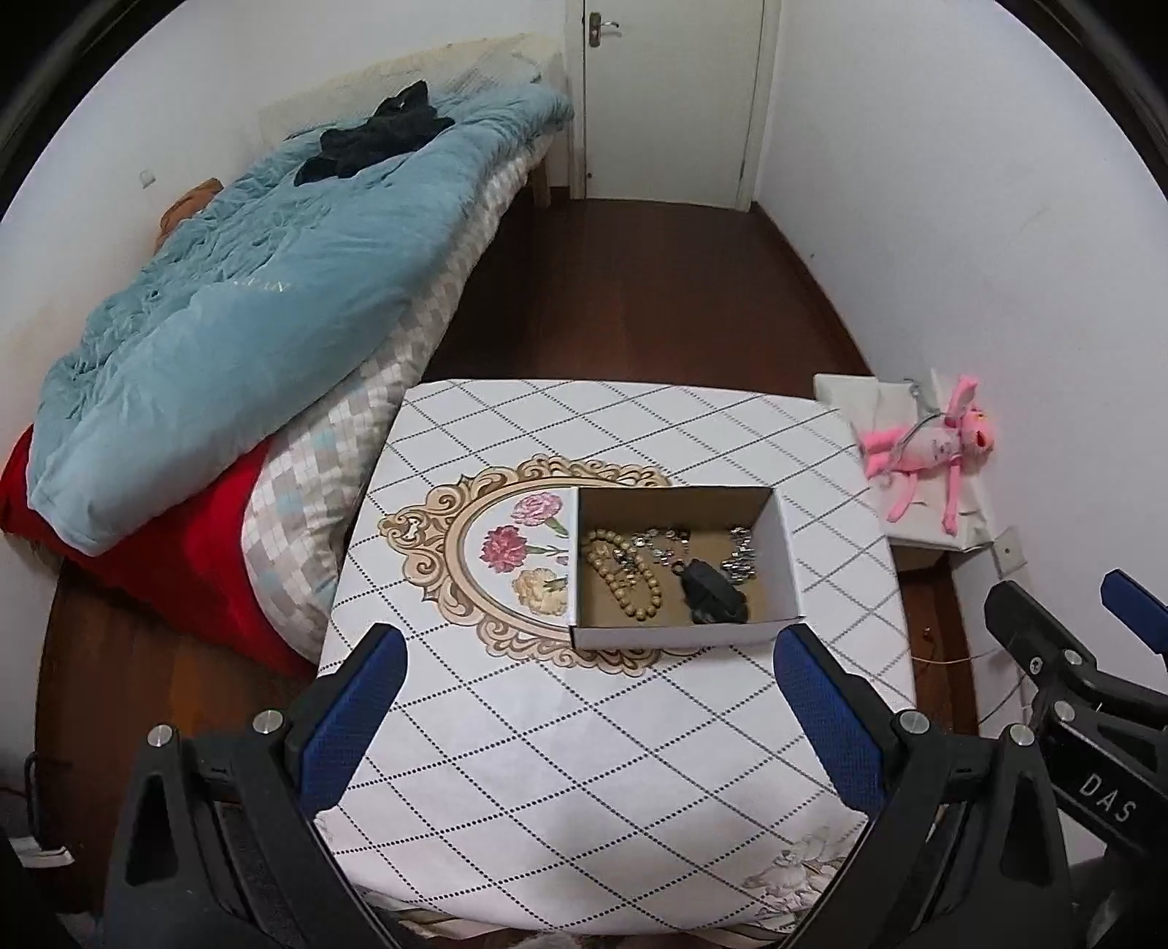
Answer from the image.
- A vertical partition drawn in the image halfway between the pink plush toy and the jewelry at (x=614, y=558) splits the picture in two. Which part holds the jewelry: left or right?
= left
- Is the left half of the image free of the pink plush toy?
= yes
